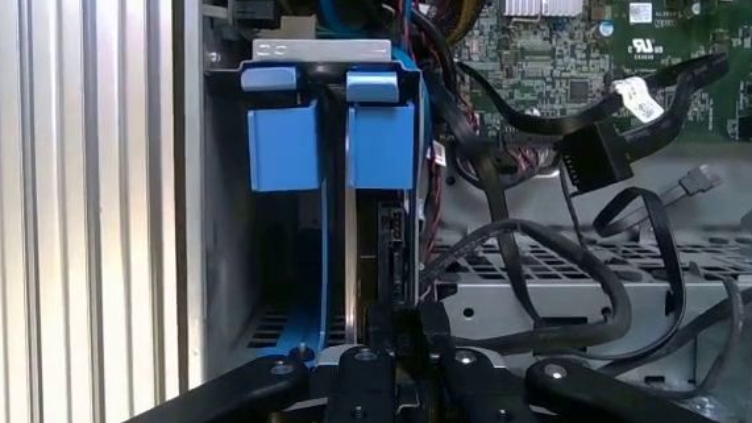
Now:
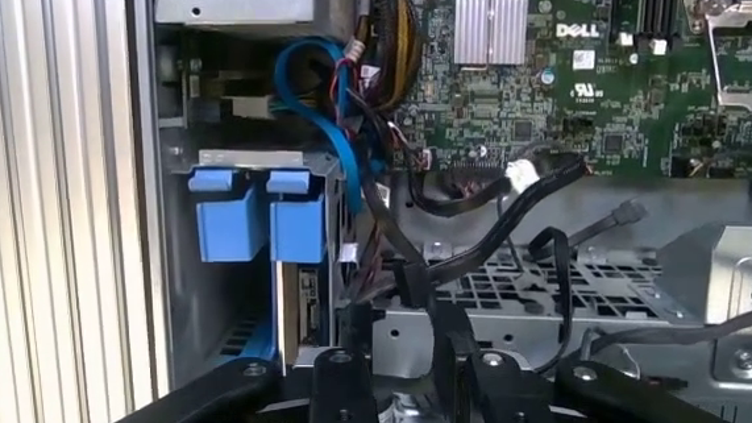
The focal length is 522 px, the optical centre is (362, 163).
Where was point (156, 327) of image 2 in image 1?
[188, 281]
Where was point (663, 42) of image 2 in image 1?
out of view
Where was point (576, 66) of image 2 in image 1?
[633, 20]
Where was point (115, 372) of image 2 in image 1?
[83, 409]
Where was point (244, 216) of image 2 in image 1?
[311, 128]
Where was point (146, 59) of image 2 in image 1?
out of view
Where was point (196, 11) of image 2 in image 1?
out of view
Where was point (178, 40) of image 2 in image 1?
out of view
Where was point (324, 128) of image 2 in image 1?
hidden
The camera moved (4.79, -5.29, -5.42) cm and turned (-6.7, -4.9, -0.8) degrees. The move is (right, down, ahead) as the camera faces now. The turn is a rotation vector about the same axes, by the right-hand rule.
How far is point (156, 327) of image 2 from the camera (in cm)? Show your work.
Match in image 1: (188, 281)
Lens distortion: small
With the camera's turn undone = (188, 281) rotated by (6.7, 4.9, 0.8) degrees = (238, 214)
Parallax in y = 214 − 327 = -113 px
Pixels from centre = 214 − 163 = 51 px
Depth = (focal length × move down − pixels from centre × move ahead) / parallax = (522 × (-5.29) − 51 × (-5.42)) / (-113) = (-2761.38 − (-276.42)) / (-113) = -2484.96 / (-113) = 22.0 cm
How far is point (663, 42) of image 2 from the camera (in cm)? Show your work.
Match in image 1: out of view, so can't triangulate
Depth ≈ 30.4 cm
